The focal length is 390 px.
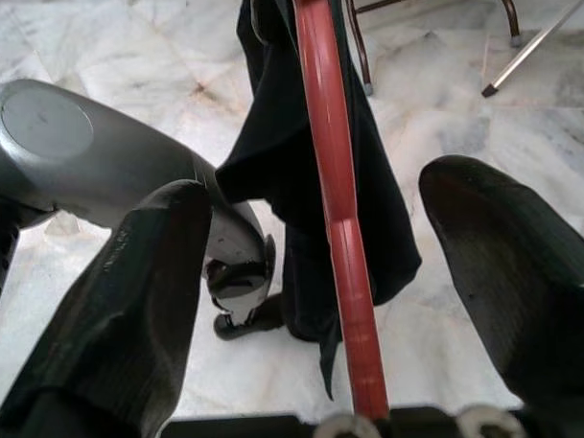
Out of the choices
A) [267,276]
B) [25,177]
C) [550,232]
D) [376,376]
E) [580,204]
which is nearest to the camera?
[550,232]

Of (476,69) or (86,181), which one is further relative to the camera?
(476,69)

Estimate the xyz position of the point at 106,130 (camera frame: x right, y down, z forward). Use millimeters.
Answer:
(-124, -59, 257)

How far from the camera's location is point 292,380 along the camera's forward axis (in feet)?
2.411

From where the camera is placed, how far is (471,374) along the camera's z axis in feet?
2.318

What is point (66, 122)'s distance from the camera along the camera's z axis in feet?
0.800

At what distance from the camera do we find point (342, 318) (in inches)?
3.59

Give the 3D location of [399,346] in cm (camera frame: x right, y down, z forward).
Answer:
(20.6, 24.5, 74.3)

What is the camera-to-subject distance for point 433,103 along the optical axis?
995mm

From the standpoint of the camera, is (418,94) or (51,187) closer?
(51,187)

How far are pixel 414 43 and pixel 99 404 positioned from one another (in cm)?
123.2

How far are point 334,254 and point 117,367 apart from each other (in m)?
0.050

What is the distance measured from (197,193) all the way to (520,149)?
1.009m

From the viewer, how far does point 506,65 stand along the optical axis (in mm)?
1028

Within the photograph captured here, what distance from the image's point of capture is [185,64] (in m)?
1.186

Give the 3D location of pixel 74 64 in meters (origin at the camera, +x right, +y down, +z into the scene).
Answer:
(-0.723, -0.513, 1.269)

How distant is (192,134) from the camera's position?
1.052 m

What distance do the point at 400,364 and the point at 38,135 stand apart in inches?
27.25

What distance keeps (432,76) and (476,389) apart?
30.61 inches

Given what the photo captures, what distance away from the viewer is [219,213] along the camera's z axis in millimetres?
334

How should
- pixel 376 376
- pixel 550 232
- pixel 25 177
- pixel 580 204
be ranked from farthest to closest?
pixel 580 204, pixel 25 177, pixel 376 376, pixel 550 232

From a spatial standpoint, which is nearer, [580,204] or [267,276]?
[267,276]

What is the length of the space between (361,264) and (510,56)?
1205 mm
